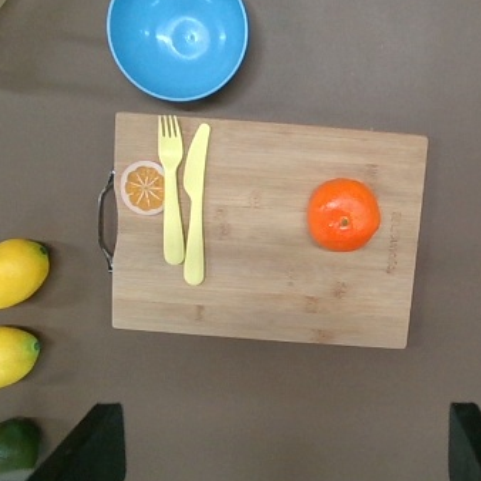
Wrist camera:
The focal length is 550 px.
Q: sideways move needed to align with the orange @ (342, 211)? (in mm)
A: 28mm right or so.
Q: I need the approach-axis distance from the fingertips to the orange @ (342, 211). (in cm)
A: 37.6cm more.
